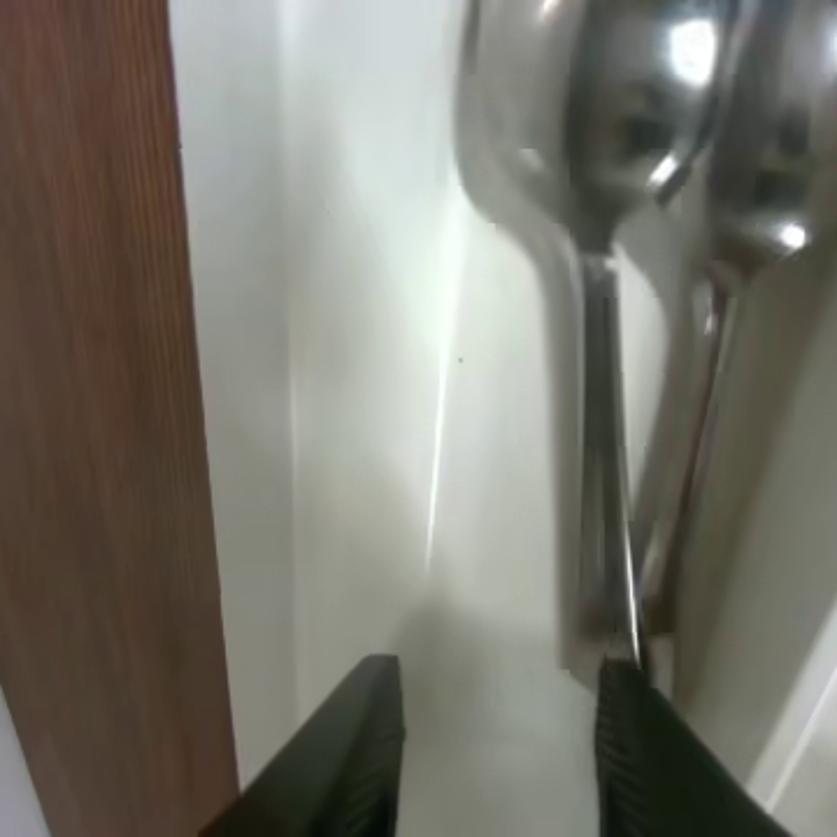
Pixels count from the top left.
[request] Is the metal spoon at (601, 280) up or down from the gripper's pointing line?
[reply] up
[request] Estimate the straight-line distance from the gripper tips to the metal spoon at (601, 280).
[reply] 85 millimeters
